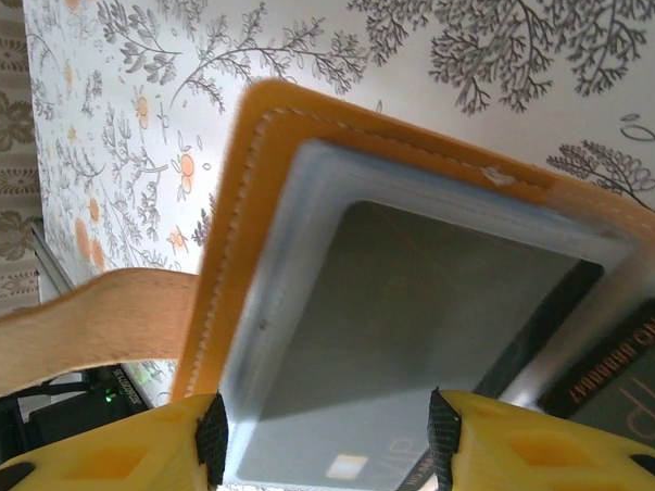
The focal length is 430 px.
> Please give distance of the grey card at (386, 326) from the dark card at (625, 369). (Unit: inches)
Best guess: 2 in.
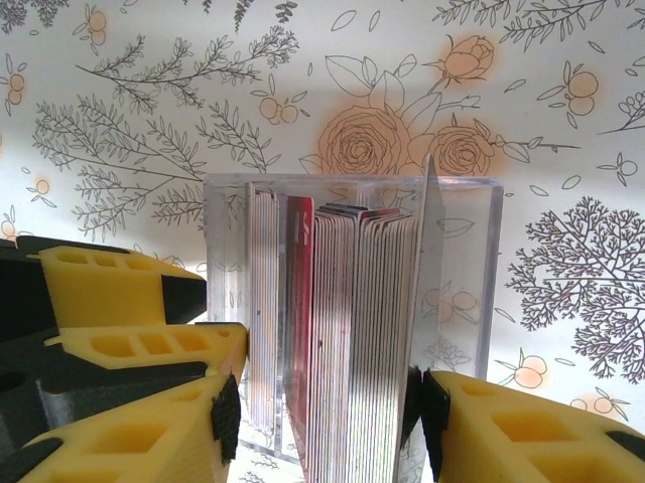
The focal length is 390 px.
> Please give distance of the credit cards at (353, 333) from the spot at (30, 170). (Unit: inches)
Best guess: 9 in.
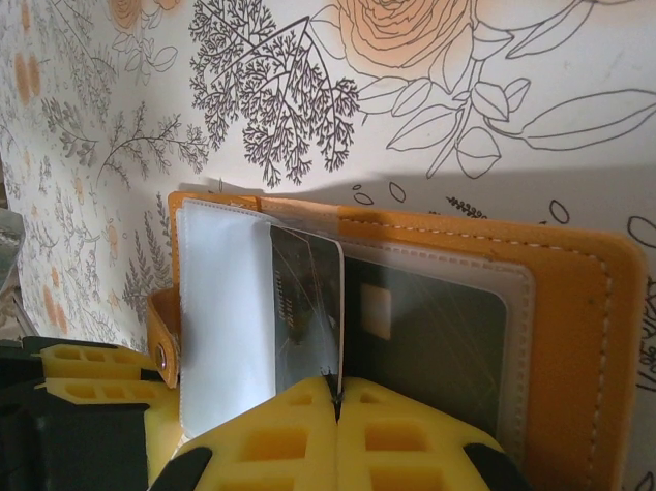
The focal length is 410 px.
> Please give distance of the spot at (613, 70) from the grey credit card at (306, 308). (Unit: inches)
Best guess: 3 in.
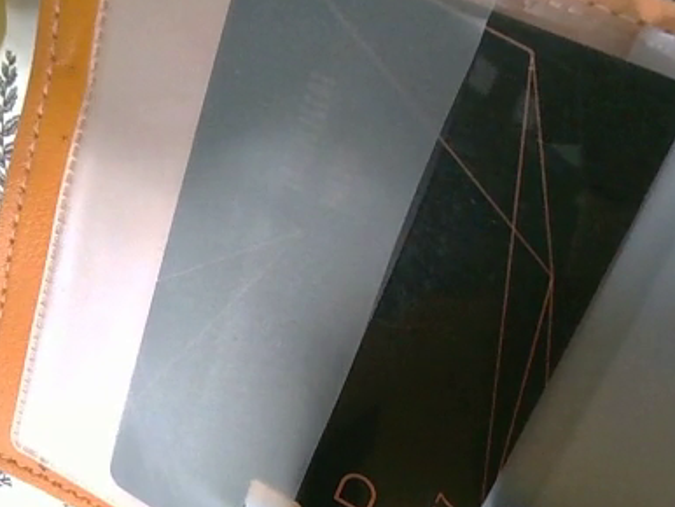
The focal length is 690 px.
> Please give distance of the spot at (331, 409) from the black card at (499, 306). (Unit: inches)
Best guess: 1 in.
